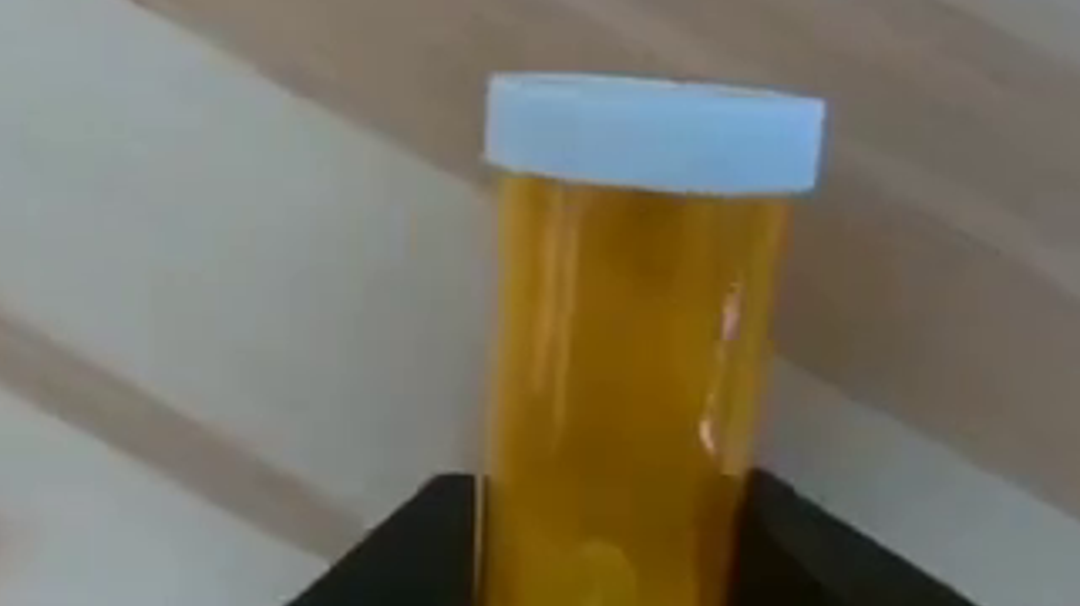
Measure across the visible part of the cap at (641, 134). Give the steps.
Actual size ≈ 2.5 cm
Opposite edges: (487, 120), (822, 151)
Apparent size = √((822 − 487)² + (151 − 120)²) = 336 px
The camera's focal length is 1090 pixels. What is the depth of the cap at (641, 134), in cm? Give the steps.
Distance = focal length × actual size ÷ apparent size = 1090 × 2.5 ÷ 336 = 8.1 cm
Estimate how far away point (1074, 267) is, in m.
0.103
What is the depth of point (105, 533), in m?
0.125
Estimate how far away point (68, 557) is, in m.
0.126
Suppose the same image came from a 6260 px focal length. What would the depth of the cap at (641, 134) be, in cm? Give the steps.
Distance = focal length × actual size ÷ apparent size = 6260 × 2.5 ÷ 336 = 46.6 cm
